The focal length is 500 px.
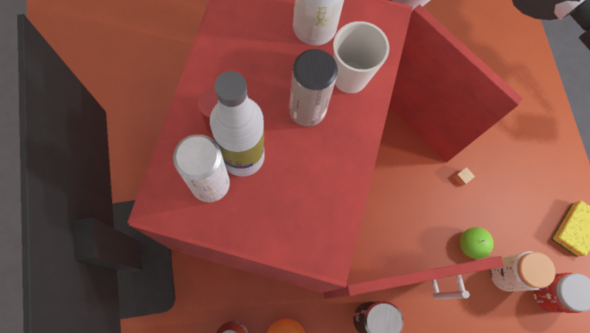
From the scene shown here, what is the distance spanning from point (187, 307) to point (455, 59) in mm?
640

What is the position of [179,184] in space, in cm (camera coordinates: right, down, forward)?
(-15.8, 2.4, 68.3)

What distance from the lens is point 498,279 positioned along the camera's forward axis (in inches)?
37.27

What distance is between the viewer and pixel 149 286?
93.3 cm

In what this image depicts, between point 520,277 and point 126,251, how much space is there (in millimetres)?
675

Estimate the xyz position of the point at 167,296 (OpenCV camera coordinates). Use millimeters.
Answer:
(-238, 242, 931)

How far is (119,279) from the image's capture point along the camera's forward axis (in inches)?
36.79

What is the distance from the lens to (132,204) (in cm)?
97.3

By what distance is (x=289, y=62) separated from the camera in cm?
73.9

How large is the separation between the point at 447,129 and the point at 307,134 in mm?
352

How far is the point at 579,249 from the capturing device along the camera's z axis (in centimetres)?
97.3

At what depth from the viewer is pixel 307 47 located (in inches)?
29.43

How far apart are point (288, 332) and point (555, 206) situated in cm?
59.6

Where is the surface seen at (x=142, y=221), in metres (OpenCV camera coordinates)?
(-0.204, 0.073, 0.667)

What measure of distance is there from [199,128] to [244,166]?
108 millimetres

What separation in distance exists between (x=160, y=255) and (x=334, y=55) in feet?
1.738

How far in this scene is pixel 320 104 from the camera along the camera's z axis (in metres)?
0.639

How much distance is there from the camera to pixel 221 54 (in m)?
0.737
